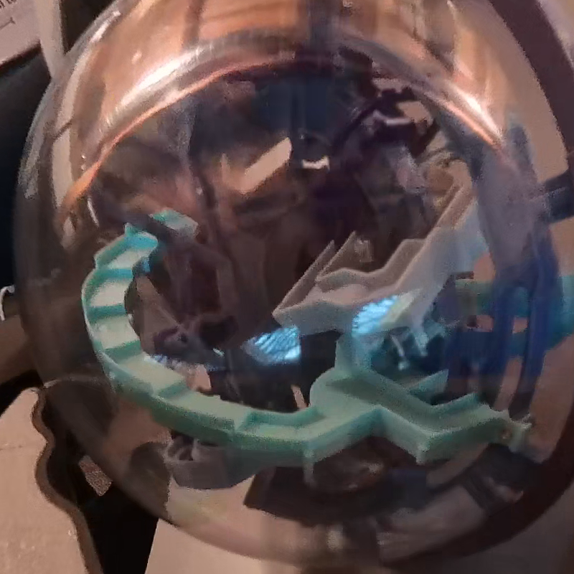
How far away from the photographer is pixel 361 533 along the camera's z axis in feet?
0.370

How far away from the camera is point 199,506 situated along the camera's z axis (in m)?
0.119

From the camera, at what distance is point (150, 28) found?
12.6 cm

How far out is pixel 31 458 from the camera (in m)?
0.100

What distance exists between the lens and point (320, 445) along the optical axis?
0.104m

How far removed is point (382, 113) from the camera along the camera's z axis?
110 mm

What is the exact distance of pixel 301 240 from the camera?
11.1 cm

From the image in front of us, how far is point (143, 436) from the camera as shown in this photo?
0.119 metres
